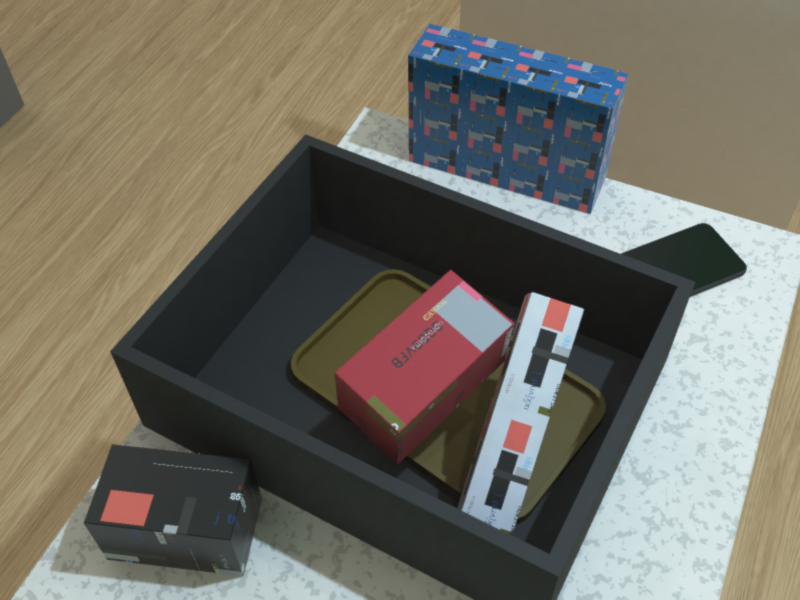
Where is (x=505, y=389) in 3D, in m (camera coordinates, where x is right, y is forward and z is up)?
(0.085, 0.759, -0.072)

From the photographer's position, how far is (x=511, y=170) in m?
1.029

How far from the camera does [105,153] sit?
2145 millimetres

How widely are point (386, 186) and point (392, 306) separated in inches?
4.78

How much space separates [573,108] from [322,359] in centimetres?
34.9

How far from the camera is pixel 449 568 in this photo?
74.6cm

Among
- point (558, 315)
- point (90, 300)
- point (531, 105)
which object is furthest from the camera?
point (90, 300)

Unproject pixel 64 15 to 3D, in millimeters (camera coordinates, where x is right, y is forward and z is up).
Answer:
(-880, 2472, 746)

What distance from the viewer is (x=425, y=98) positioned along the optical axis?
1.002 meters

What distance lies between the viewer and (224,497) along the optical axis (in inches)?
29.43

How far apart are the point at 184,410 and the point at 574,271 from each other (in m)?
0.369

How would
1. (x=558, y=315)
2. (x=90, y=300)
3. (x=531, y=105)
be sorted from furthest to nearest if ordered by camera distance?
(x=90, y=300), (x=531, y=105), (x=558, y=315)

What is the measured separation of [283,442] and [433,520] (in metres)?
0.132

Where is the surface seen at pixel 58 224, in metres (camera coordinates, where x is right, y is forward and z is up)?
(-0.728, 2.010, 0.161)

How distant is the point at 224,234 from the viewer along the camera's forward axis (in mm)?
857

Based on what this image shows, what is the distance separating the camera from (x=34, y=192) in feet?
6.793

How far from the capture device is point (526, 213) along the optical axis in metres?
1.032

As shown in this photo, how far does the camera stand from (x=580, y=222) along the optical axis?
3.356 ft

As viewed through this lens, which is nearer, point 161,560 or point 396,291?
point 161,560

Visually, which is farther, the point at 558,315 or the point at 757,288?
the point at 757,288

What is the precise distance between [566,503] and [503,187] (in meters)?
0.385

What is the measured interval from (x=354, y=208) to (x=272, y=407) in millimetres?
224

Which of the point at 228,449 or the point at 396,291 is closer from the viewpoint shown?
the point at 228,449
